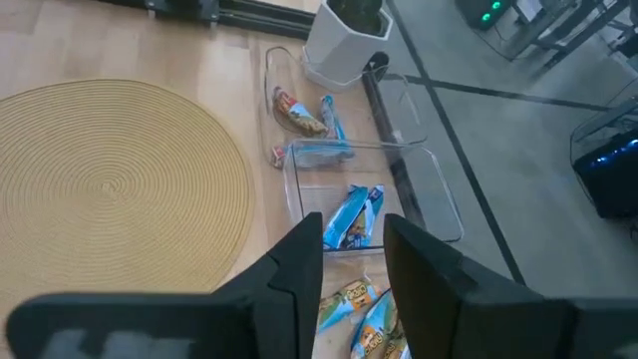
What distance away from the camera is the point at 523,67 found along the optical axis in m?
3.125

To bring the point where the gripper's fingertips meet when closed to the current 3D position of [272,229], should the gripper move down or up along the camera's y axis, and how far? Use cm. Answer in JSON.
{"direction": "down", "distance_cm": 5.4}

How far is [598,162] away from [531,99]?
2.525 feet

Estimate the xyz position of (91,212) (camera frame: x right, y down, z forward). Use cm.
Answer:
(-27.4, 4.1, 38.6)

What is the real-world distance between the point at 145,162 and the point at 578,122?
3.680 m

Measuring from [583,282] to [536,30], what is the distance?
2325 millimetres

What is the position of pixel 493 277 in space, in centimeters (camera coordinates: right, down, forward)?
(3.5, 2.0, 6.5)

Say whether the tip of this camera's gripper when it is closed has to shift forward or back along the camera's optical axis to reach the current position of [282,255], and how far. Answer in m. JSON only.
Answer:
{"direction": "back", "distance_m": 0.035}

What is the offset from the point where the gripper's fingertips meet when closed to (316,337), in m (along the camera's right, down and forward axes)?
(-0.013, 0.183, 0.299)

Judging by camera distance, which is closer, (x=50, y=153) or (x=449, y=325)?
(x=449, y=325)

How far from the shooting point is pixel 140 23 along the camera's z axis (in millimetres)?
561

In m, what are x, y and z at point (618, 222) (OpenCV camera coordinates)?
(2.216, 0.326, 2.362)

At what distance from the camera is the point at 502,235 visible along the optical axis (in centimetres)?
186.7

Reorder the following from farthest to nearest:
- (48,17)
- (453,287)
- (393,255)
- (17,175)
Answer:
(48,17) > (17,175) > (393,255) > (453,287)

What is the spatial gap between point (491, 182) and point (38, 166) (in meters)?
2.229

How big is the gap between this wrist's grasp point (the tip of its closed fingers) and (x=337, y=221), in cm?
36.9

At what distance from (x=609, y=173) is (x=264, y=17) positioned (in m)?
2.781

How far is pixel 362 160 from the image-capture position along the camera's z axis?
0.565 m

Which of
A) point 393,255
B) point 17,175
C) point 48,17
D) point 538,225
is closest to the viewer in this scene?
point 393,255

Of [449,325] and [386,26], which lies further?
[386,26]

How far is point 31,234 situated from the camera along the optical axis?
35.4 cm

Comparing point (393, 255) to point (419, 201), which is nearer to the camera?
point (393, 255)

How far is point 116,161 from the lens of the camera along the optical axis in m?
0.428

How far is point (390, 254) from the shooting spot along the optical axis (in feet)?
0.313

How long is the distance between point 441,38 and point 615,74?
108.48 inches

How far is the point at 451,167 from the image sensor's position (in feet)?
6.580

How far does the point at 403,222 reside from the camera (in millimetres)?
96
